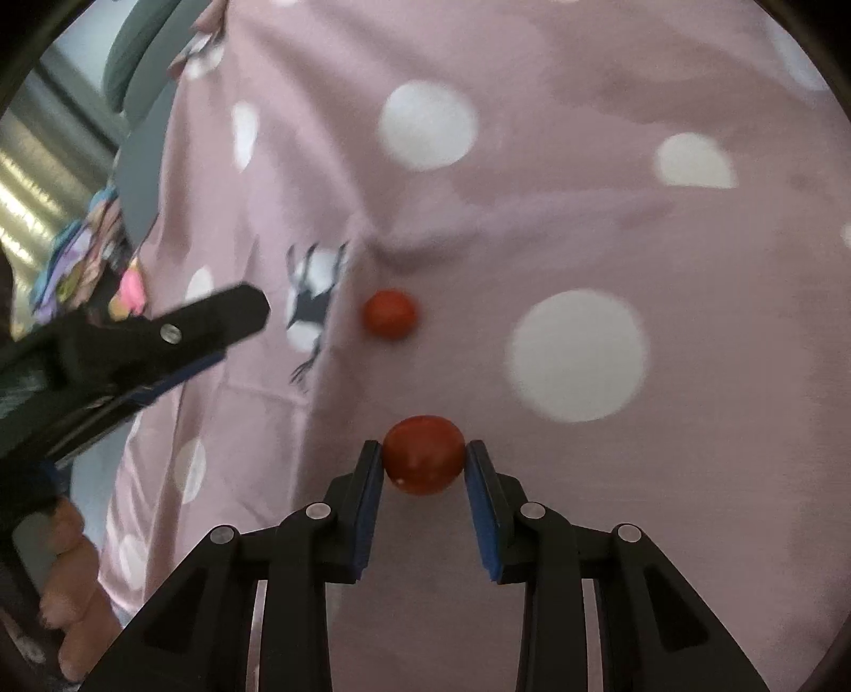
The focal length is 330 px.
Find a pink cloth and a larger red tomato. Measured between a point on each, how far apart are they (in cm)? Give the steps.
Pink cloth: at (604, 195), depth ≈ 13.9 cm
Larger red tomato: at (424, 455), depth ≈ 11.4 cm
Offset in the image plane ≈ 15.6 cm
Depth offset = 13.9 − 11.4 = 2.5 cm
Total distance = √(offset in the image plane² + depth offset²) = √(15.6² + 2.5²) = 15.8 cm
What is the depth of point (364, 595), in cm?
12.8
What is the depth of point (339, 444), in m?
0.157
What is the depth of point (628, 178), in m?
0.158
